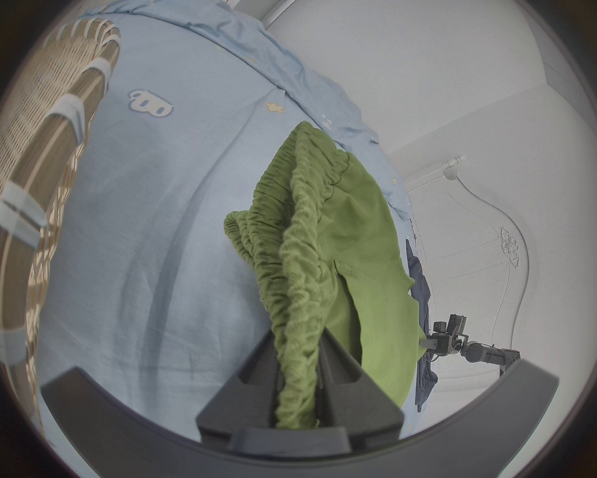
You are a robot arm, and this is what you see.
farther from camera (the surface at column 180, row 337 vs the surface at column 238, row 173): The surface at column 238, row 173
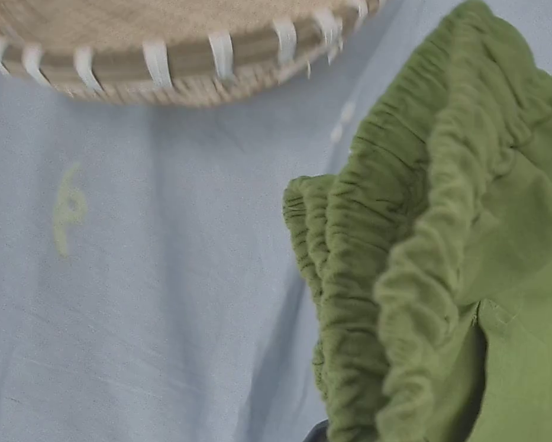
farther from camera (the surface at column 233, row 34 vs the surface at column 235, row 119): The surface at column 235, row 119
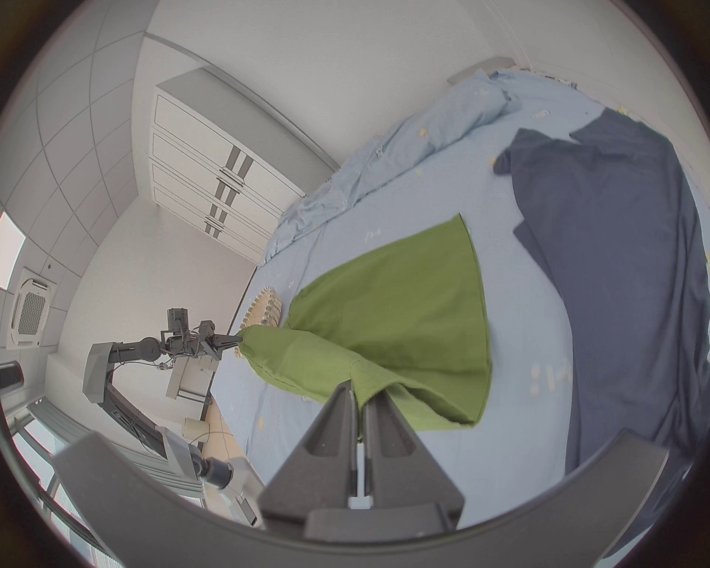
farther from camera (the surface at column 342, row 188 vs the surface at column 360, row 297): The surface at column 342, row 188
